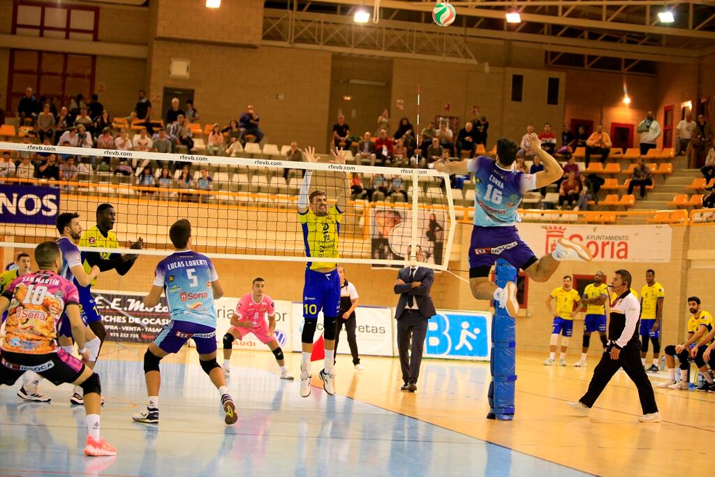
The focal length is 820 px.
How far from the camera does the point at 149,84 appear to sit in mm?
30938

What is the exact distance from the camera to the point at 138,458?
661 cm

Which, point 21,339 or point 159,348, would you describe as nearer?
point 21,339

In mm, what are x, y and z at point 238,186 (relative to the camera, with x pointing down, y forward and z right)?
(-1431, 22812, -3297)

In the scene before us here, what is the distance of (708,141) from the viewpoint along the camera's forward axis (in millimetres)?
28328

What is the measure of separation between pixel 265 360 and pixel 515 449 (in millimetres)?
9755

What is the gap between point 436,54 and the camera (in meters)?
33.4

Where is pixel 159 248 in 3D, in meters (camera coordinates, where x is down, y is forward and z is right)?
(0.27, 22.50, -5.41)

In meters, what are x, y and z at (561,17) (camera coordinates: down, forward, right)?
(-7.54, 28.06, 6.93)

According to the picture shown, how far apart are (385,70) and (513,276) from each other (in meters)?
24.9

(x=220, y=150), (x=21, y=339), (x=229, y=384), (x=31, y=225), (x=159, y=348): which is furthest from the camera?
(x=220, y=150)

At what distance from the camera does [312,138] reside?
32.1 metres

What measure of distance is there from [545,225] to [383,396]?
13314mm

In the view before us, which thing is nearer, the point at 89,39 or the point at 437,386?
the point at 437,386

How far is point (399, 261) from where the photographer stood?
1012 centimetres

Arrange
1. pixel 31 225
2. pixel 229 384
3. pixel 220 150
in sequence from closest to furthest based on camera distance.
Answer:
pixel 229 384
pixel 31 225
pixel 220 150

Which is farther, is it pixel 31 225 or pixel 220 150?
pixel 220 150

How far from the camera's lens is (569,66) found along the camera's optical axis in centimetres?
3603

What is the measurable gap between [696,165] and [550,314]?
8.56 meters

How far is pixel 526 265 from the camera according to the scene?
30.2 ft

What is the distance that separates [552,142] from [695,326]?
41.8 ft

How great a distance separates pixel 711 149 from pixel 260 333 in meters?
17.5

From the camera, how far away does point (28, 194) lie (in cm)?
1994
